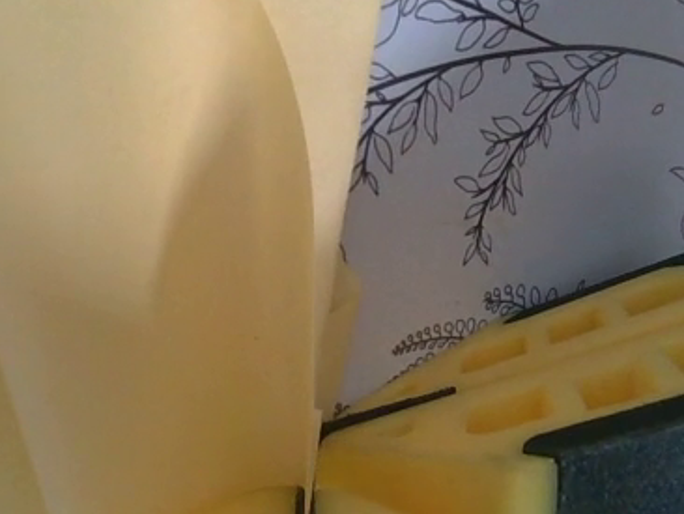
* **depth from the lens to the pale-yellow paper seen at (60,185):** 77 mm
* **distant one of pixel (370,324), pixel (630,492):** Pixel (370,324)
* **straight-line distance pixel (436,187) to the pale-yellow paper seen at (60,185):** 55 mm
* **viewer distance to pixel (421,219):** 109 mm
